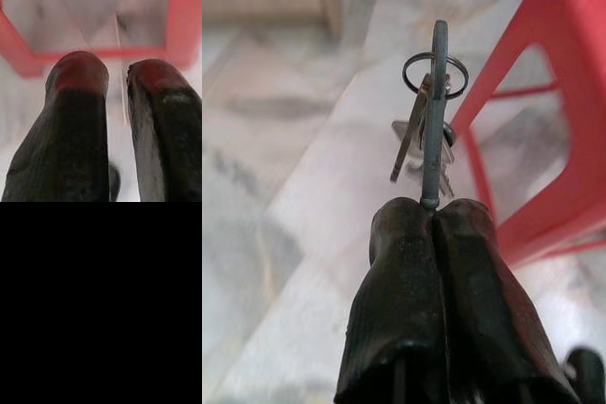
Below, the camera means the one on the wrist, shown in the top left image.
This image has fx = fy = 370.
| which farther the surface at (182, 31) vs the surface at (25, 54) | The surface at (25, 54) |
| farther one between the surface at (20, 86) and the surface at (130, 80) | The surface at (20, 86) |
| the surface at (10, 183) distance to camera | 6.8 cm |
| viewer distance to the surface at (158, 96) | 7.4 cm |
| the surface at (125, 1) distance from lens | 67.7 cm |
